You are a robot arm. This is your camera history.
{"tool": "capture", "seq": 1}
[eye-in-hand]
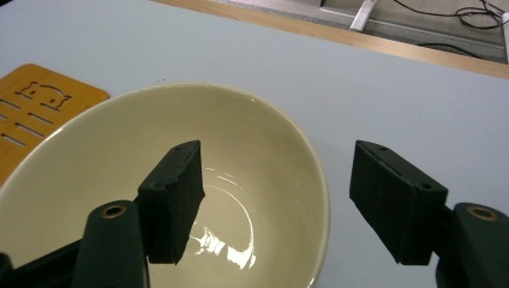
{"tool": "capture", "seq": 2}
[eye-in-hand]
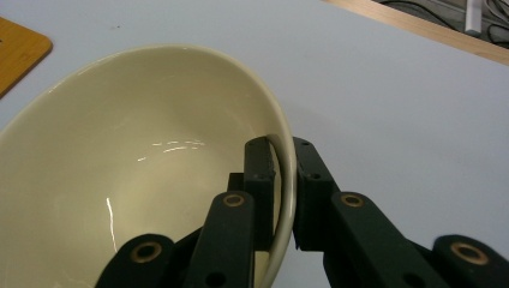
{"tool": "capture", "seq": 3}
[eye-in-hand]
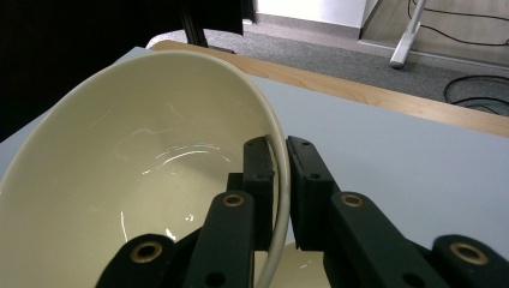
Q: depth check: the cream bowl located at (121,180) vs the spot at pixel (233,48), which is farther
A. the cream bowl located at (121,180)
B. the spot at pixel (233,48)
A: B
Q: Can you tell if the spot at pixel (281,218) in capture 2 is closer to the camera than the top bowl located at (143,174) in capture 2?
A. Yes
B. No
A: A
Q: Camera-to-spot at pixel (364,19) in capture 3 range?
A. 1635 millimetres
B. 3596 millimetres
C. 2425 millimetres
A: A
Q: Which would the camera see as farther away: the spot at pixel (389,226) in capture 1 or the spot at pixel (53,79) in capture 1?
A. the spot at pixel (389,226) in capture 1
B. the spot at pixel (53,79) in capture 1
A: B
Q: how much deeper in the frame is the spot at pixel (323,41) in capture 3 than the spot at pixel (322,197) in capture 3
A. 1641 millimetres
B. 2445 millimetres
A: A
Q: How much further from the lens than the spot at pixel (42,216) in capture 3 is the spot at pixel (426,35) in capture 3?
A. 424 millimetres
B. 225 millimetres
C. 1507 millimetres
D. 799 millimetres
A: C
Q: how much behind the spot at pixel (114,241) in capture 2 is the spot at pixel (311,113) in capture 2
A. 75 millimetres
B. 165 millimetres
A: A
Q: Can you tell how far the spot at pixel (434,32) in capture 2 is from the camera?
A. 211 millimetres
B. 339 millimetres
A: B
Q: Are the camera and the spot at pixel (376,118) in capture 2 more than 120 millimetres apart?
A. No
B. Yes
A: B
